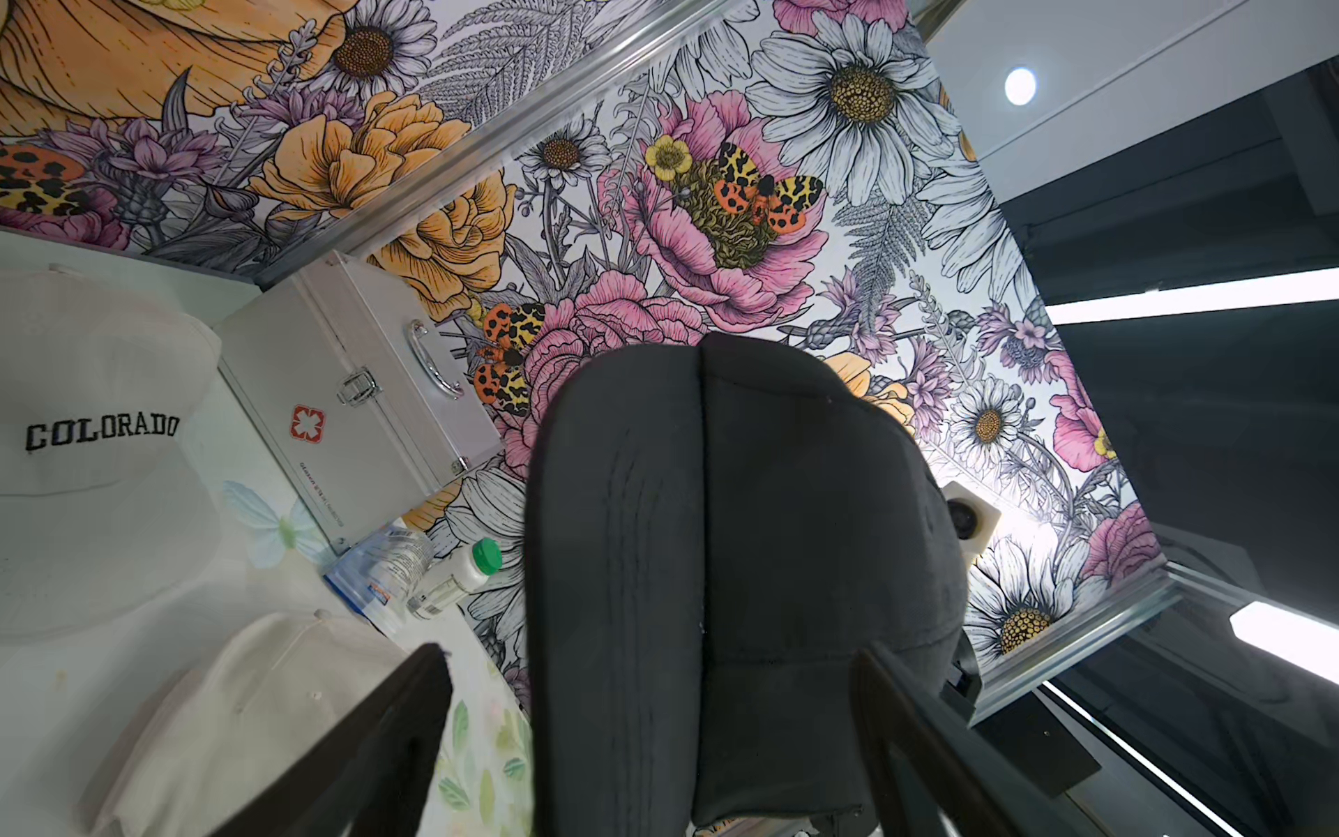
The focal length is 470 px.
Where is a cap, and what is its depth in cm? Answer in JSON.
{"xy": [109, 518], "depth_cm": 31.3}
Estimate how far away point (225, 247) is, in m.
0.552
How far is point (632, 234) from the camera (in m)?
0.679
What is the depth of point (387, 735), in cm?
7.5
